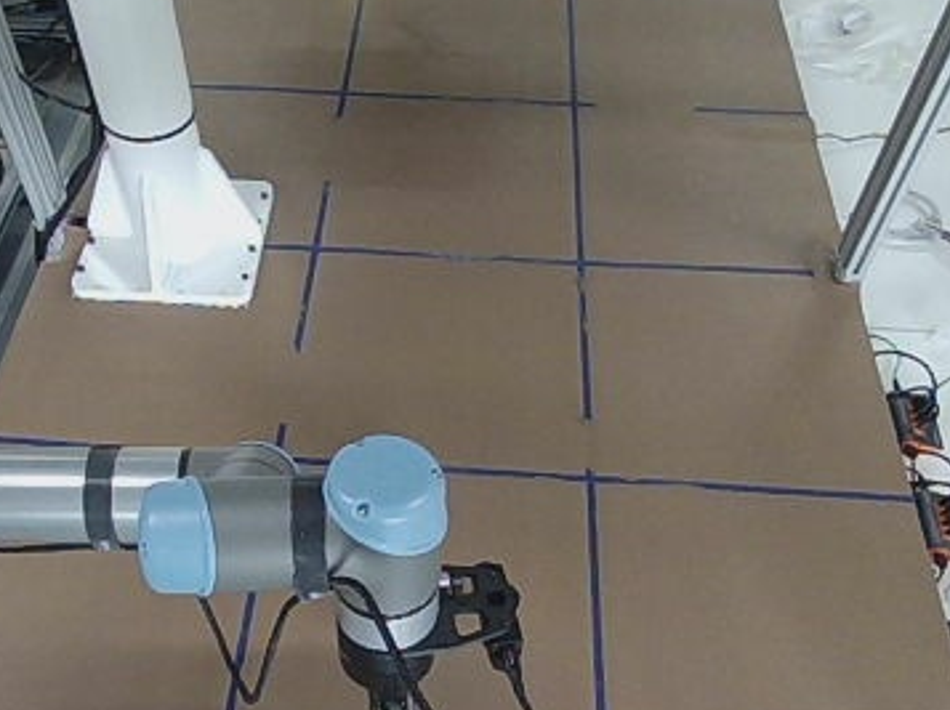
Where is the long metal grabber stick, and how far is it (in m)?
(922, 216), 1.689 m
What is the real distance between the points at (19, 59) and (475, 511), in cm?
82.4
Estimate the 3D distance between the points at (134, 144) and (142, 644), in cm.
65.2
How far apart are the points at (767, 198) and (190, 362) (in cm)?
94.0
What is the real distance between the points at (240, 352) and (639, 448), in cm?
55.5
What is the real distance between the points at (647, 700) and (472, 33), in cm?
133.4
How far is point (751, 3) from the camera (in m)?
1.893
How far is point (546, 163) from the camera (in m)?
1.612
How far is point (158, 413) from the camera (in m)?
1.297
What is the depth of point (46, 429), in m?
1.280
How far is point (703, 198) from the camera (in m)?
1.563
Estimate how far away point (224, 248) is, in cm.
145.9
